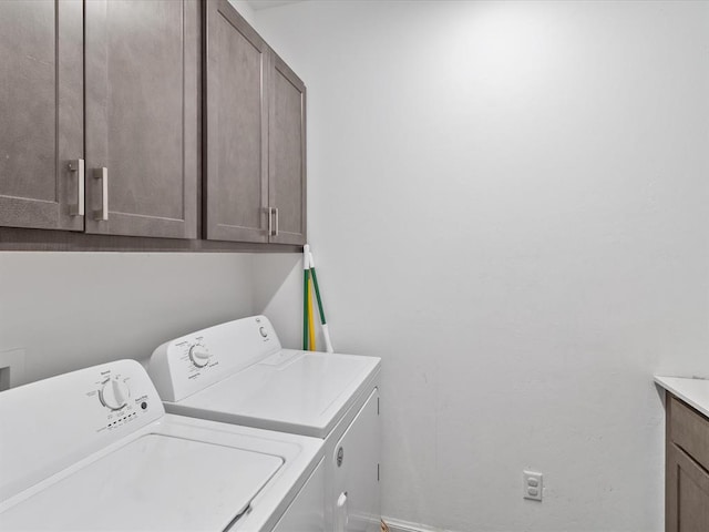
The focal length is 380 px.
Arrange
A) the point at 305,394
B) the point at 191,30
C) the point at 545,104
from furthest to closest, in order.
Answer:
the point at 545,104 > the point at 305,394 > the point at 191,30

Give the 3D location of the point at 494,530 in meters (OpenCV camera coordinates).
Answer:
(0.63, 1.19, 1.70)

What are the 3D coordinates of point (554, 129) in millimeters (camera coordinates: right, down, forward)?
(849, -581, 1596)

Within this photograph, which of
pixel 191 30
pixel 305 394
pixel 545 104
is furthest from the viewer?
pixel 545 104

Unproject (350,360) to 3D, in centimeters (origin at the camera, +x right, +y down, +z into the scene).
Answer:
(-2, 43, 172)

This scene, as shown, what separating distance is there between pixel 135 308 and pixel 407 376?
1.20 m

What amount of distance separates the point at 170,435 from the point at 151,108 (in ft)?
2.85

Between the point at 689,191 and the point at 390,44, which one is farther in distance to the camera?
the point at 390,44

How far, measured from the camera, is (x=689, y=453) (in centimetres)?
134

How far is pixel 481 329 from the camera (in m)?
1.71

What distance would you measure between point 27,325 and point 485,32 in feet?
6.55

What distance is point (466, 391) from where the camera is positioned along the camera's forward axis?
5.68 ft

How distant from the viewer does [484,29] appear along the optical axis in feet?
5.45

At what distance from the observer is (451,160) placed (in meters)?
1.72

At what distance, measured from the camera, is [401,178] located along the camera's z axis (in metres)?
1.79

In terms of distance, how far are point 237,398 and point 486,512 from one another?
1288 mm

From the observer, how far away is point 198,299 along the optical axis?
1672 millimetres

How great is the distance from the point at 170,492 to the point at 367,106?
1685 millimetres

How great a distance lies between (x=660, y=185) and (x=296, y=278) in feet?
5.38

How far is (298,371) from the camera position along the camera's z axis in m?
1.55

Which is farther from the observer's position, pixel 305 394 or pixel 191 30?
pixel 305 394

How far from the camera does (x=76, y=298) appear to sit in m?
1.15

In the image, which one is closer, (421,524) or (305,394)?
(305,394)
